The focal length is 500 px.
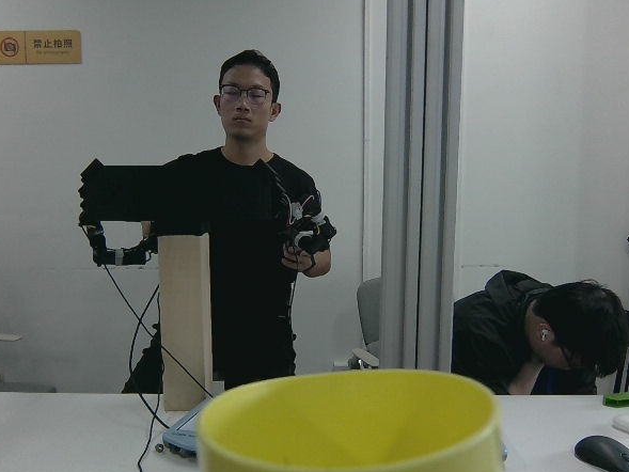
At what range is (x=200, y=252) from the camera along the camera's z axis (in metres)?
1.08

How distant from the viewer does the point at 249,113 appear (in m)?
1.28

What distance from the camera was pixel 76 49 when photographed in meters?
2.35

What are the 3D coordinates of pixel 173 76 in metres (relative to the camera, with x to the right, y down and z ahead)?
(-0.671, -0.761, 2.370)

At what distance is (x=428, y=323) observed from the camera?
0.44 meters

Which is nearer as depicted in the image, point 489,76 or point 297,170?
point 297,170

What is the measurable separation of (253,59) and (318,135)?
1.15 metres

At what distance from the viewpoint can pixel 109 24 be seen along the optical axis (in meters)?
2.35

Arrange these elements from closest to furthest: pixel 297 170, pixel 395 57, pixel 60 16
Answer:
pixel 395 57 → pixel 297 170 → pixel 60 16

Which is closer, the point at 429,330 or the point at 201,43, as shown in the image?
the point at 429,330

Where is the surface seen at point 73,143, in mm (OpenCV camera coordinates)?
(-1148, -440, 2361)

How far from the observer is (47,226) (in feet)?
7.73

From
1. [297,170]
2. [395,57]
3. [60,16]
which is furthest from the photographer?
[60,16]

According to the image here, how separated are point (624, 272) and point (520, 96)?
3.322ft

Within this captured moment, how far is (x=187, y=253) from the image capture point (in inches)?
42.59

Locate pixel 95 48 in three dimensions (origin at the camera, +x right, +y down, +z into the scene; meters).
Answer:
(-1.037, -0.888, 2.352)

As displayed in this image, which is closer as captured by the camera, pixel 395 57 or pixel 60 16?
pixel 395 57

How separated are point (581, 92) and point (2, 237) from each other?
9.370 feet

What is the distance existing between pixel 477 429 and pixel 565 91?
267.0 cm

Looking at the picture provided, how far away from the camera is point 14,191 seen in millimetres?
2346

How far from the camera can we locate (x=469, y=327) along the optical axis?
1385 millimetres

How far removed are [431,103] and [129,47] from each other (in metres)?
2.31

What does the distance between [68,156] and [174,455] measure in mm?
1874
